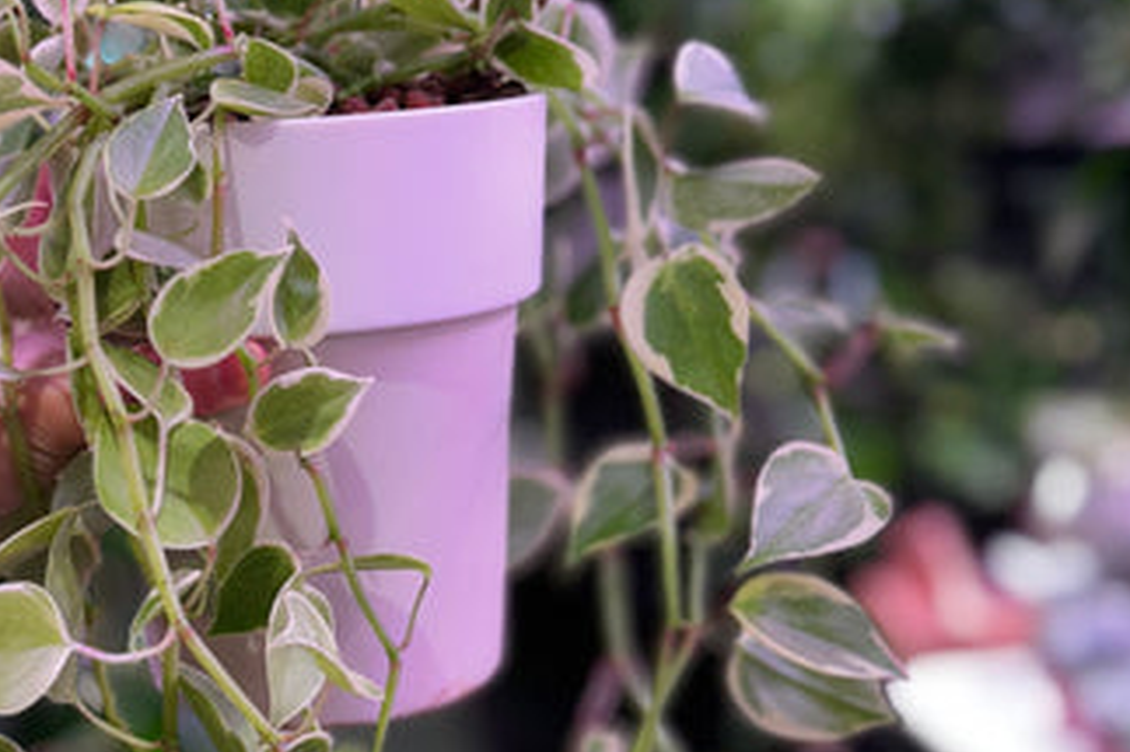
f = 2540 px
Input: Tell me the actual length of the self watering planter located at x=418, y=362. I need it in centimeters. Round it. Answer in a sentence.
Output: The object referred to as the self watering planter located at x=418, y=362 is roughly 14 cm long.
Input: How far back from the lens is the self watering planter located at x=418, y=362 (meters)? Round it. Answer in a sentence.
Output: The z-distance from the camera to the self watering planter located at x=418, y=362 is 0.60 m.
